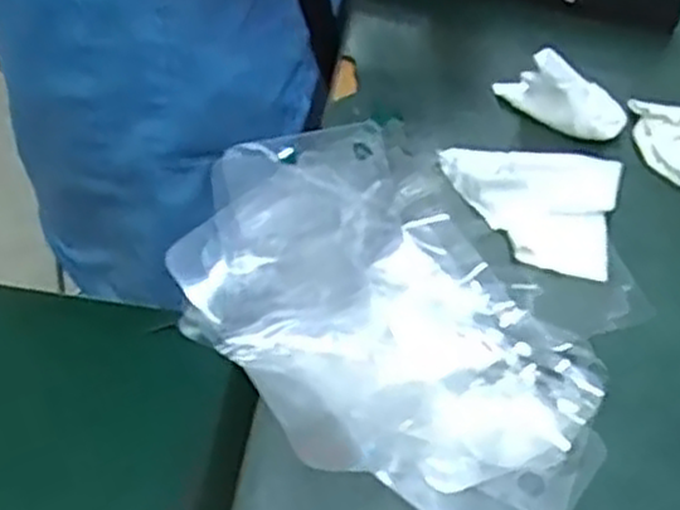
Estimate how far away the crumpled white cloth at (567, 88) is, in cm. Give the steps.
Edge pixels: (492, 85), (627, 121)
Real size ≈ 7.8 cm
Apparent size = sqrt((627 - 492)^2 + (121 - 85)^2) = 140 px
Focal length ≈ 880 px
Distance = focal length * real size / apparent size = 880 * 7.8 / 140 = 49.0 cm
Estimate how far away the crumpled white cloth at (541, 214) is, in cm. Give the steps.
Edge pixels: (439, 165), (622, 165)
Real size ≈ 9.2 cm
Apparent size = 622 - 439 = 183 px
Distance = focal length * real size / apparent size = 880 * 9.2 / 183 = 44.2 cm
